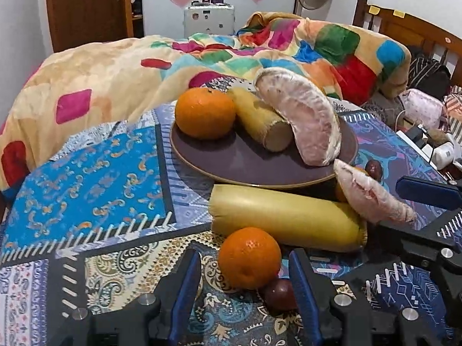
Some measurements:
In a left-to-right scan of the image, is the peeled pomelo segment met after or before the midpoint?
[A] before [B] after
B
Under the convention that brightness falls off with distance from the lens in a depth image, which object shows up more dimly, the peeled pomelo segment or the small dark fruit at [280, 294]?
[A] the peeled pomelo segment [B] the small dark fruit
A
